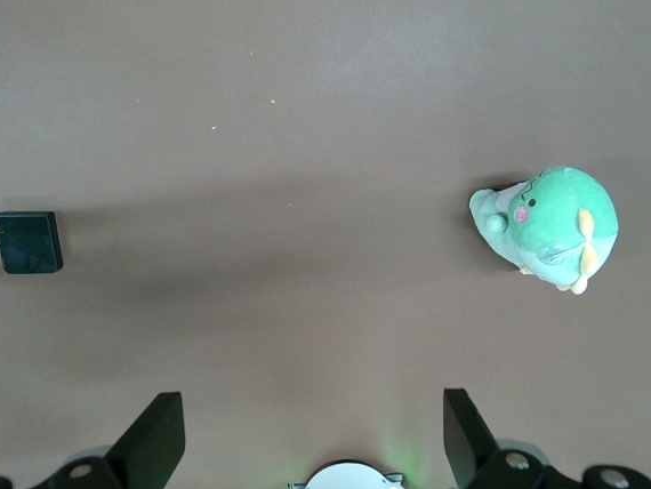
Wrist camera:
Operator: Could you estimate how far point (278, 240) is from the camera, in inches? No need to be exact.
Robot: 24 in.
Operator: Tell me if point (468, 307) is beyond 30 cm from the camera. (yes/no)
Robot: Yes.
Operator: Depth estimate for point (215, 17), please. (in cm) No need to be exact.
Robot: 53 cm.
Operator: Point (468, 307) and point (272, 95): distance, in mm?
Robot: 402 mm.
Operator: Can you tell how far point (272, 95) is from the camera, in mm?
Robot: 557 mm.
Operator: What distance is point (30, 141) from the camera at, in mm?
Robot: 578 mm.
